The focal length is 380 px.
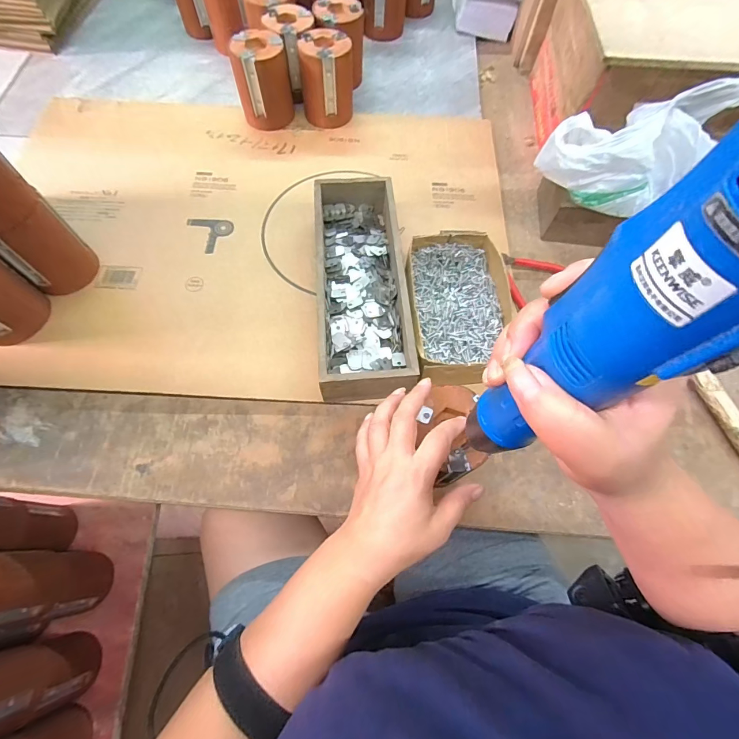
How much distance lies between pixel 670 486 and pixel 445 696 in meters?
0.14

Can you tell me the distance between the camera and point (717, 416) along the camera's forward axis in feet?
1.43

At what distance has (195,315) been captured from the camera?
0.47 meters

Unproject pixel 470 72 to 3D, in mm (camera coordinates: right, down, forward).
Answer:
(183, -539, 698)

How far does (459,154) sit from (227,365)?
0.48 m

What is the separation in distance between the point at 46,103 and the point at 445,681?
0.92m

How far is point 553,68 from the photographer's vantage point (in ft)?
1.98

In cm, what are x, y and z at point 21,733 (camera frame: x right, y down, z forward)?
(-39.2, 40.9, 43.1)

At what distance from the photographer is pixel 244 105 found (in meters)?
0.59

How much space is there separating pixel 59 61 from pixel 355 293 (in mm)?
715

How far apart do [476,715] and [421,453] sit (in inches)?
5.89

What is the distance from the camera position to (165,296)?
0.48m

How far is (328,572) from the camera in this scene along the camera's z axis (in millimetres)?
256

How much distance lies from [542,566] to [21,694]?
56.5 centimetres

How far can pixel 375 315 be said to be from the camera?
17.45 inches

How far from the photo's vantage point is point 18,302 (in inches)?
16.65

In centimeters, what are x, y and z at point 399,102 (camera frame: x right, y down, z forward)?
(5.2, -45.6, 65.6)

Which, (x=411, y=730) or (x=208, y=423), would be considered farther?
(x=208, y=423)

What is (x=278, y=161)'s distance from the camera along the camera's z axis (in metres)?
0.59

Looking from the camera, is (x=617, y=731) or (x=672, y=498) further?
(x=672, y=498)

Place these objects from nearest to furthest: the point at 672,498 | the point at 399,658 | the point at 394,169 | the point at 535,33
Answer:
1. the point at 672,498
2. the point at 399,658
3. the point at 394,169
4. the point at 535,33

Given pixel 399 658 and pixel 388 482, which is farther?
pixel 388 482

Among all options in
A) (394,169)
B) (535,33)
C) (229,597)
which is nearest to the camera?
(229,597)
